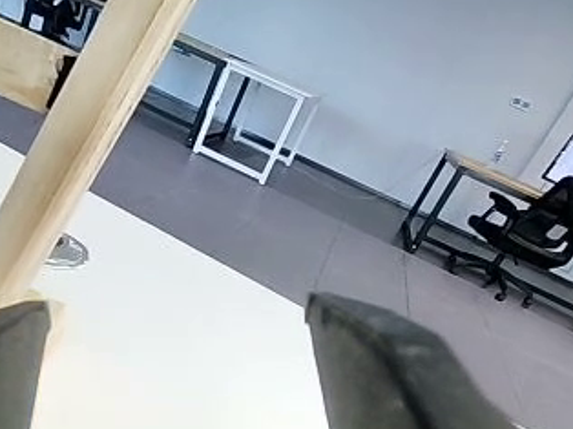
Operator: What's the distance from my viewpoint to the surface at 106,269?
Robot: approx. 374 mm
Operator: how far is it the surface at 75,322 to the surface at 2,37
Robot: approx. 175 mm
Operator: Give the depth of the surface at 75,322 relative to the camera.
Robot: approx. 305 mm
Operator: Depth of the surface at 92,291 minus depth of the surface at 329,397?
Robot: approx. 249 mm
Operator: distance from camera to the surface at 2,37?
Robot: approx. 184 mm
Operator: does the surface at 95,81 exceed 100 mm in distance from the camera
Robot: yes
